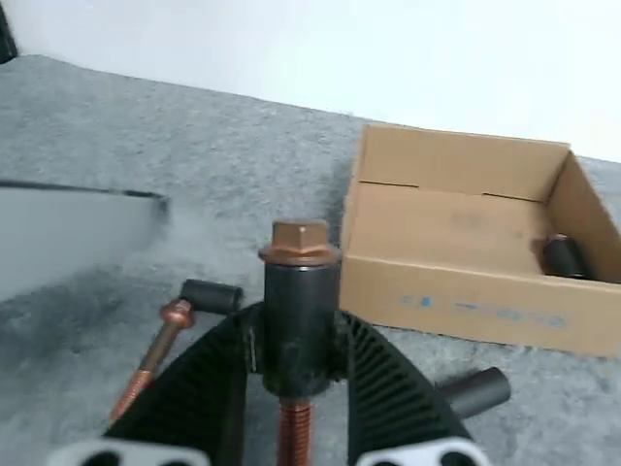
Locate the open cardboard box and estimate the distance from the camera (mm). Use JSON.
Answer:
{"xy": [466, 300], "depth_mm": 225}

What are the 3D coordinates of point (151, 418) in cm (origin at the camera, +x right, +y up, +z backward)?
(-3.0, -3.3, -7.8)

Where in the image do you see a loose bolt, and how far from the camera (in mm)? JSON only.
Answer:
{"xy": [154, 353], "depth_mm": 231}

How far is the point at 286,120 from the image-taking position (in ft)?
1.545

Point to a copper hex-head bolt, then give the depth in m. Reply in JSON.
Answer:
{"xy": [302, 241], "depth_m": 0.101}

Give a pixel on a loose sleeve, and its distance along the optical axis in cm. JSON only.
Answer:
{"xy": [212, 294], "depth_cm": 25.5}

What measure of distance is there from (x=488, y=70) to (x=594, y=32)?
85 millimetres

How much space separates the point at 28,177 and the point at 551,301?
418 mm

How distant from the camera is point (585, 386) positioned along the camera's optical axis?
0.733ft

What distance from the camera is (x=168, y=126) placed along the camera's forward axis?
46.4cm

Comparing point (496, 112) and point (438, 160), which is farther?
point (496, 112)

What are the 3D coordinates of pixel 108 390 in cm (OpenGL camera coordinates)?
(-10.9, -8.0, -22.4)

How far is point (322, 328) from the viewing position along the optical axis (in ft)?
0.350

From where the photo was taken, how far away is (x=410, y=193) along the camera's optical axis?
1.167ft

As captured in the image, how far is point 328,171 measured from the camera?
38.9 cm

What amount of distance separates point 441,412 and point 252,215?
0.271m

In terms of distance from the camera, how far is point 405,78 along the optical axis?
1.430 feet

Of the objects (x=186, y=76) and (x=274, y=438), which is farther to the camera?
(x=186, y=76)

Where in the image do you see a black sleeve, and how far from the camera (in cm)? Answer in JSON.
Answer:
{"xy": [302, 307], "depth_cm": 10.3}

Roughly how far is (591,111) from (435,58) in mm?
145

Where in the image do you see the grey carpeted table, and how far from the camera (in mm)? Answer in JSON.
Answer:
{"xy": [193, 175], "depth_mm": 385}

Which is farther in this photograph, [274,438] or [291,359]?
[274,438]

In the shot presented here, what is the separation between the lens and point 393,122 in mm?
467
